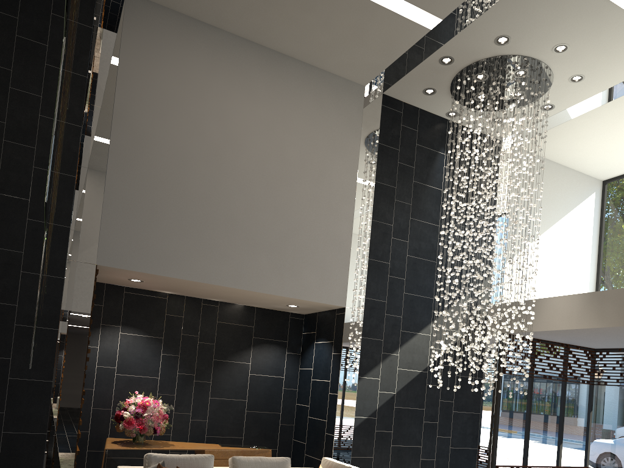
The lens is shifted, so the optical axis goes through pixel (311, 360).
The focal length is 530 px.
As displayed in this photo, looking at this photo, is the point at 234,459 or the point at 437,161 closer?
the point at 234,459

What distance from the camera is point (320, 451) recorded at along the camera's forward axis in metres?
7.46

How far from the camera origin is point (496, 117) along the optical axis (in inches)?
258

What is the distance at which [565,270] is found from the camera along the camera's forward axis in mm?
9279

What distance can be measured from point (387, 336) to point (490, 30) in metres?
3.90

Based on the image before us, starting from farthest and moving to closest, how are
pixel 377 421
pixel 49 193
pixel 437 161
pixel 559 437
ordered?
pixel 559 437
pixel 437 161
pixel 377 421
pixel 49 193

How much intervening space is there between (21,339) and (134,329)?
1.85 m

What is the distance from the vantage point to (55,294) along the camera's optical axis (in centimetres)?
562

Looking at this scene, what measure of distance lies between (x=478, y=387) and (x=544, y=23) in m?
4.87

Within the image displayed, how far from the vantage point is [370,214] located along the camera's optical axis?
24.4 ft

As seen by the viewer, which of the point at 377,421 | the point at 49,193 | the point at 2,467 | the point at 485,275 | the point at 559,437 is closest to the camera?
the point at 49,193

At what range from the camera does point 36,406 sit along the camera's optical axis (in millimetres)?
5540

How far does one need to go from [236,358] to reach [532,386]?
16.2ft

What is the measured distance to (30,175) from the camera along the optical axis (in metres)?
5.52

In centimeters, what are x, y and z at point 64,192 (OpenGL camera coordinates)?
(-266, 181, -566)

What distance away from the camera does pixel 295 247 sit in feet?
22.6

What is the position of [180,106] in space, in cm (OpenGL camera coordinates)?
(-156, 300, -622)

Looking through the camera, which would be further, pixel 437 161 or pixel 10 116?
pixel 437 161

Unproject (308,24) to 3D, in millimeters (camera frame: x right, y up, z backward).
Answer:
(-47, 3979, -6219)

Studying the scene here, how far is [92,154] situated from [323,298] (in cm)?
322

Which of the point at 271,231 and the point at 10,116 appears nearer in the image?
the point at 10,116

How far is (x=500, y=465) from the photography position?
845cm

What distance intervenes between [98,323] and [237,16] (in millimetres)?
4161
